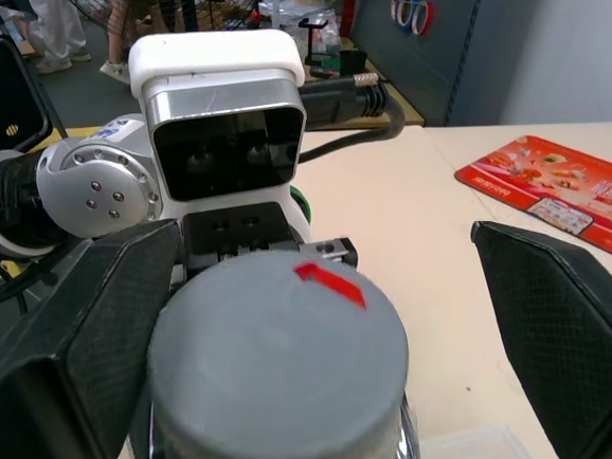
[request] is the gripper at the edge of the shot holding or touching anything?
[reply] the grey-lidded container is between the fingers and close to the left one, but it's not clear if they're touching, and the right one is clear of it.
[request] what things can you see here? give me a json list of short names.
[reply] ["grey lid", "robot arm", "camera", "black cable", "red printed mat", "table", "black gripper fingers"]
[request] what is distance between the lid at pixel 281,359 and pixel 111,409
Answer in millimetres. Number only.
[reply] 27
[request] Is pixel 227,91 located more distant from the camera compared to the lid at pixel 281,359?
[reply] Yes
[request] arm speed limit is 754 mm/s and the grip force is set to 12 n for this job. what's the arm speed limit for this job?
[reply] the arm speed limit is 754 mm/s.
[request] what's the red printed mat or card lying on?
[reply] it's lying on the pale tabletop.
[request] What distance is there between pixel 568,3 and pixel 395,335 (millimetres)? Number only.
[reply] 1095
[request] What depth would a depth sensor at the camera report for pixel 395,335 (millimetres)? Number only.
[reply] 76
